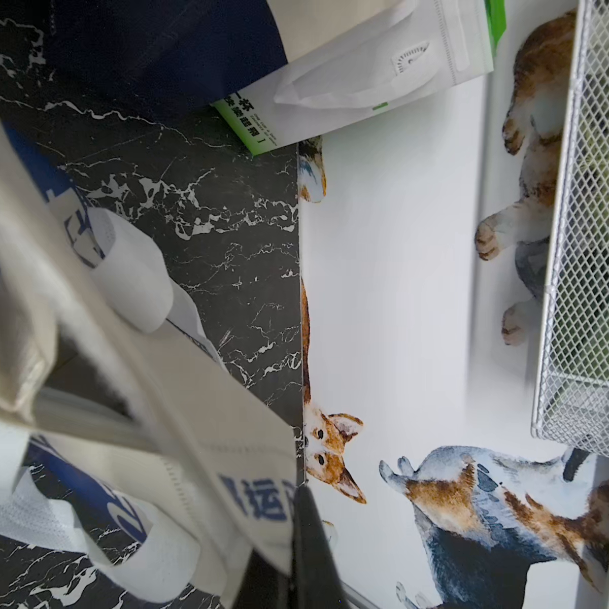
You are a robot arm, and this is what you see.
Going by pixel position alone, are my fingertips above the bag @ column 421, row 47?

no

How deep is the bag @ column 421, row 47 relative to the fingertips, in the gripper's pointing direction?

25.2 cm

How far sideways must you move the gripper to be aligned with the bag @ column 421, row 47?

right: 9.4 cm

